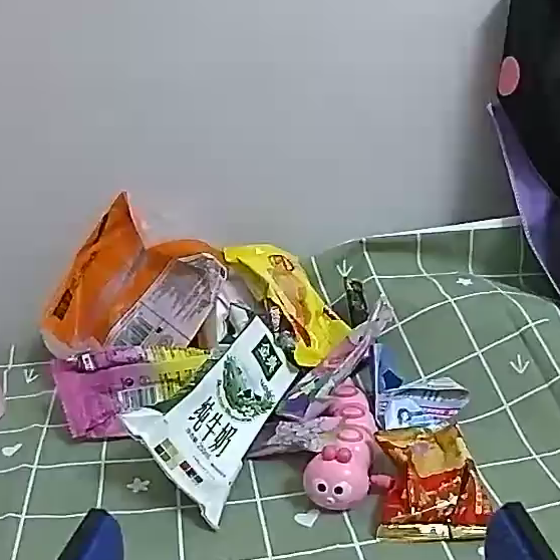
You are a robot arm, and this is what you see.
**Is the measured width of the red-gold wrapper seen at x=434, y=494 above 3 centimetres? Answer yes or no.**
Yes

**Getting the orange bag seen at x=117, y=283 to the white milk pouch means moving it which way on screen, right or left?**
Right

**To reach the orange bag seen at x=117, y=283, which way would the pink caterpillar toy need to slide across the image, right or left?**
Left

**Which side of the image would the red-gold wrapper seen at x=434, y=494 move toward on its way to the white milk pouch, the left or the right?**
Left

